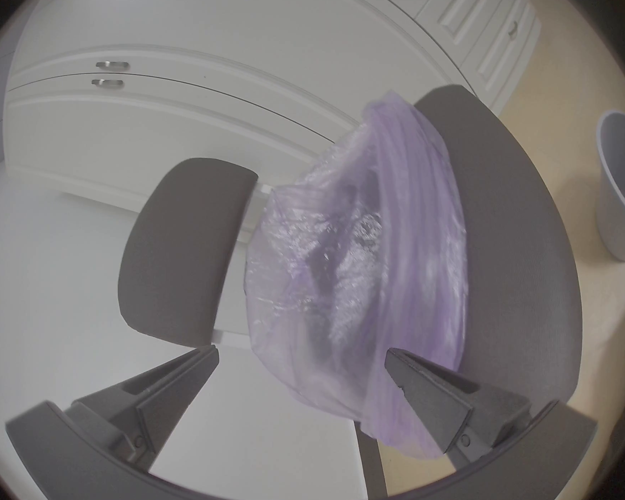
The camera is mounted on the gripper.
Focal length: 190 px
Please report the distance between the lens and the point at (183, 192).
~12.3in
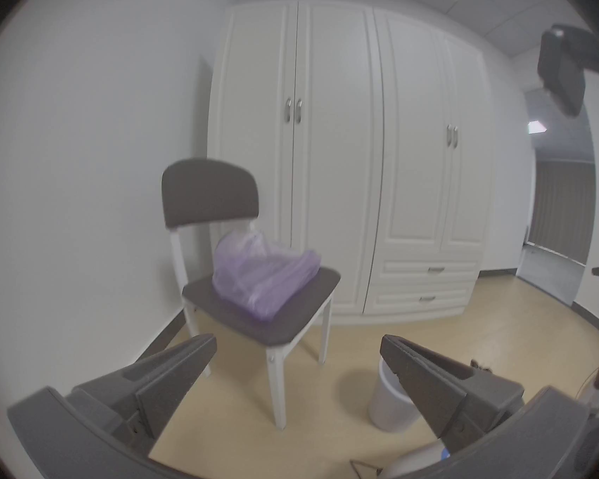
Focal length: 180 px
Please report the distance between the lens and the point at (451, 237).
~32.0in
